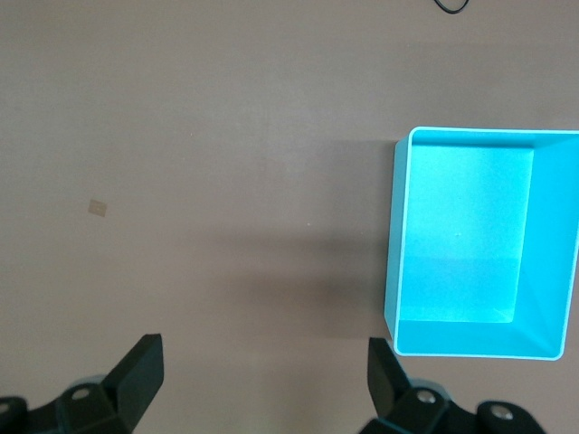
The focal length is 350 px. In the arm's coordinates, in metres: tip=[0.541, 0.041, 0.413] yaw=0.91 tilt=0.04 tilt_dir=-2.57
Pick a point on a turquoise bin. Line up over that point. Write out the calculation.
Turquoise bin: at (397, 237)
Spot straight below the gripper: (291, 228)
Offset right in the image ≈ 0.157 m
Offset up in the image ≈ -0.007 m
Image right, in the arm's axes = (cos(yaw), sin(yaw)) = (cos(0.91), sin(0.91)) = (0.614, 0.790)
Image up, in the arm's axes = (-sin(yaw), cos(yaw)) = (-0.790, 0.614)
Move = offset right × image right + offset up × image up = 0.157 × (0.614, 0.790) + (-0.007) × (-0.790, 0.614) = (0.102, 0.120) m
New position = tip + move = (0.541, 0.041) + (0.102, 0.120) = (0.643, 0.161) m
Length of the move = √(0.102² + 0.120²) = 0.157 m
Lined up to begin with (within 0.02 m)? 0.157 ≥ 0.02, so no
